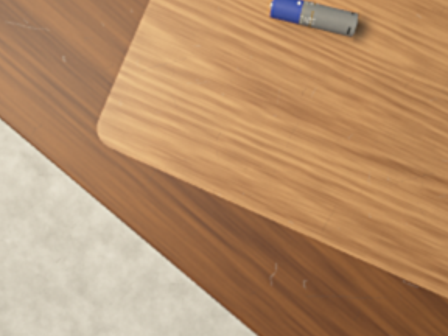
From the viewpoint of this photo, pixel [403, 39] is 424 millimeters away.
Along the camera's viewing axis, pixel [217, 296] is 448 millimeters out.
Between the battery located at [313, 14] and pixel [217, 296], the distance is 232 millimeters.
